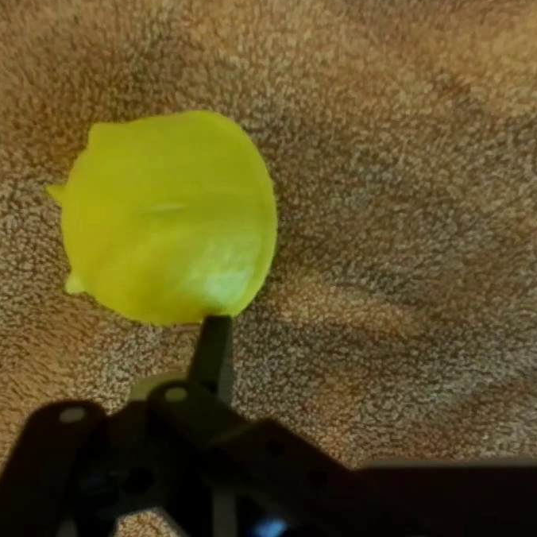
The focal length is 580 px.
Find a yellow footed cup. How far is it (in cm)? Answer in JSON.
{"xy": [163, 198], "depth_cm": 14.5}
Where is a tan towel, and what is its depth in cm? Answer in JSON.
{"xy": [512, 118], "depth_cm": 17.5}
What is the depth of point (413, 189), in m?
0.18
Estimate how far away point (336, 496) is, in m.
0.08
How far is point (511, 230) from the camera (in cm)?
18.9
